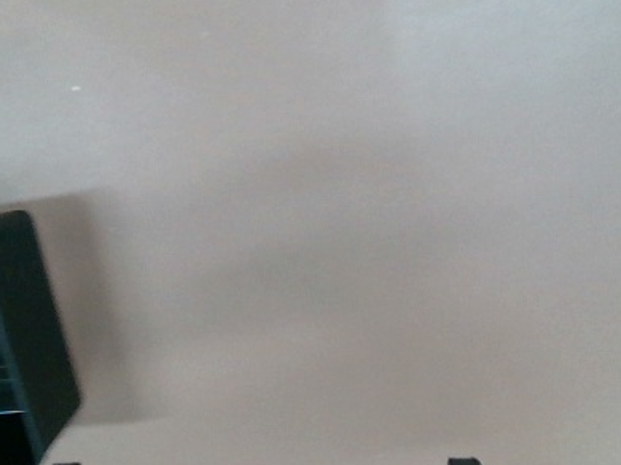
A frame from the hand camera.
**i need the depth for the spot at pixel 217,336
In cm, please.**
62.7

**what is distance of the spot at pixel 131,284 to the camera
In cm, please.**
62.6

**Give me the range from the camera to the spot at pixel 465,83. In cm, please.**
52.7

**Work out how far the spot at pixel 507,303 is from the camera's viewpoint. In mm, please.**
571

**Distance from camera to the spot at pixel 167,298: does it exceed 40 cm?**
yes

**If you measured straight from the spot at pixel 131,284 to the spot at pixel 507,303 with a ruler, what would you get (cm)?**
36.9

